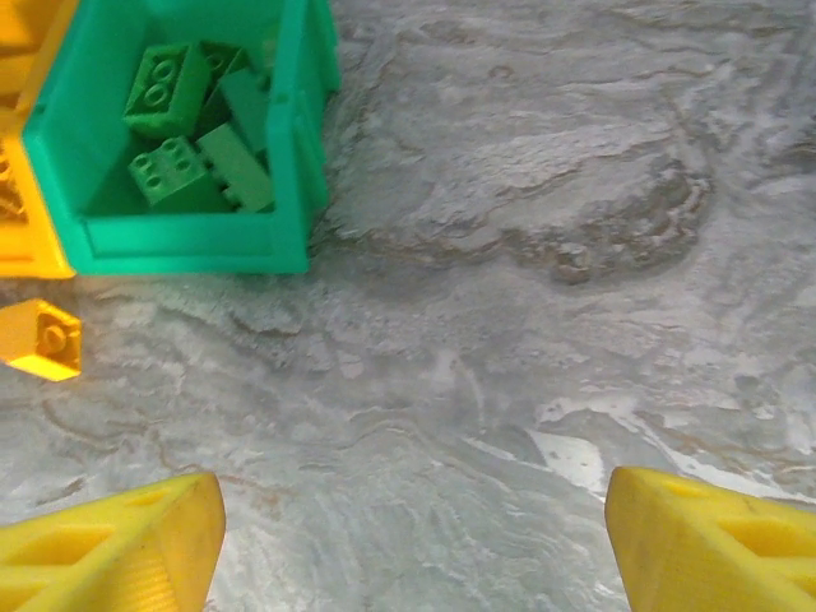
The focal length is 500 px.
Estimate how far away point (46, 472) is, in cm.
23.9
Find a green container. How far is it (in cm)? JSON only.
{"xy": [191, 241], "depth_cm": 23.7}
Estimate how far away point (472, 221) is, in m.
0.271
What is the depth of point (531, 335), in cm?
24.3
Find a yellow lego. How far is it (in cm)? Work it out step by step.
Position in the image: (37, 341)
Opposite edges: (40, 300), (40, 376)
Size in pixels = 376 − 300 = 76 px
Real size ≈ 3.8 cm
Distance from the camera = focal length × real size ÷ size in pixels = 500 × 3.8 ÷ 76 = 25.0 cm
